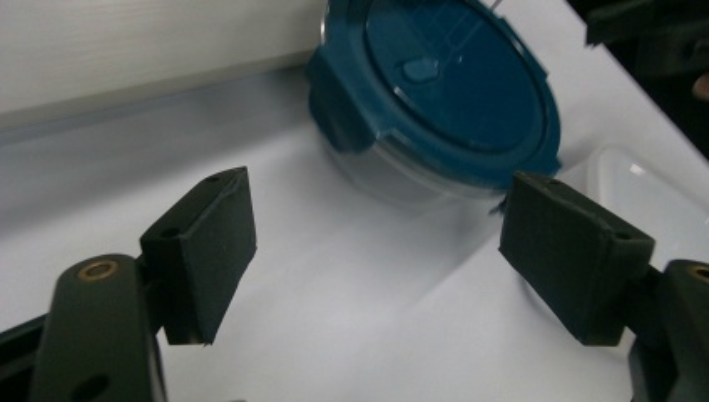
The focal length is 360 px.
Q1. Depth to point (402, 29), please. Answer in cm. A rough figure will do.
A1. Depth: 18 centimetres.

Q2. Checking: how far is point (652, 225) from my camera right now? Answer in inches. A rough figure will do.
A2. Roughly 9 inches from the viewpoint.

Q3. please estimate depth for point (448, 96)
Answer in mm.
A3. Point (448, 96) sits about 177 millimetres away.

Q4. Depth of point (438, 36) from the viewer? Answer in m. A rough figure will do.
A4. Somewhere near 0.19 metres.

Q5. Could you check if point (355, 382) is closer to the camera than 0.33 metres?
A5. Yes.

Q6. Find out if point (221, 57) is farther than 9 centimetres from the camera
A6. Yes.

